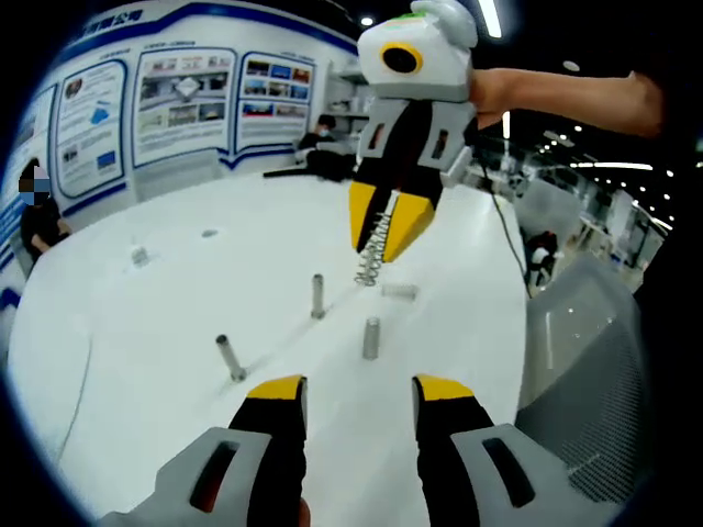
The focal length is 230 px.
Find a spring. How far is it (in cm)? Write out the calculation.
Location: (371, 255)
Opposite edges: (365, 285), (382, 213)
Size in pixels = √((382 − 365)² + (285 − 213)²) = 74 px
True size ≈ 5.2 cm
Depth = focal length × true size ÷ size in pixels = 230 × 5.2 ÷ 74 = 16.2 cm
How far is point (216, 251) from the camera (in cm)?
37.2
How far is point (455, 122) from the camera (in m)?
0.13
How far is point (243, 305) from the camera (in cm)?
27.3
